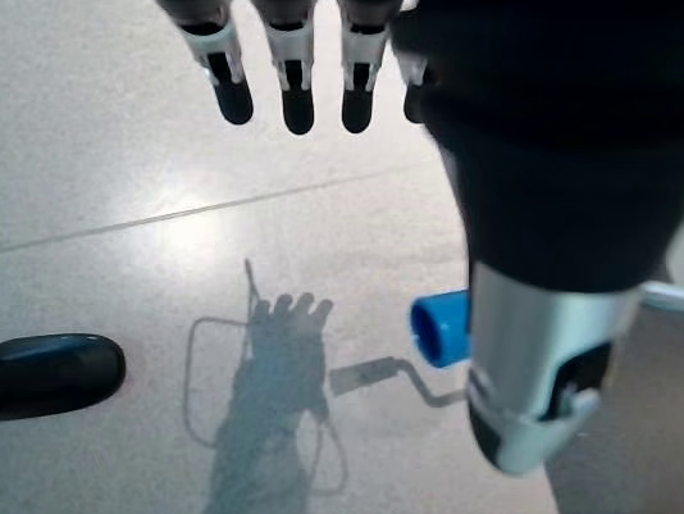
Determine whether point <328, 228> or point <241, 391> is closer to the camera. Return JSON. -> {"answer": "point <241, 391>"}
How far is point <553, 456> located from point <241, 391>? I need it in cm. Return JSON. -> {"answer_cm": 36.7}
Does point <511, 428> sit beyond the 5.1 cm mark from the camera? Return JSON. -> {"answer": true}
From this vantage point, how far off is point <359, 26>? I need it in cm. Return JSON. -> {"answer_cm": 13.7}
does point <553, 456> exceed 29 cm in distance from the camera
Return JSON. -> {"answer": true}
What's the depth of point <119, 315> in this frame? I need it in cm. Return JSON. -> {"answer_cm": 39.5}
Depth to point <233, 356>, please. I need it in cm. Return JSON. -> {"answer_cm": 40.8}
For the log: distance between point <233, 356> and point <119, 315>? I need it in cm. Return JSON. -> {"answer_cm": 11.7}
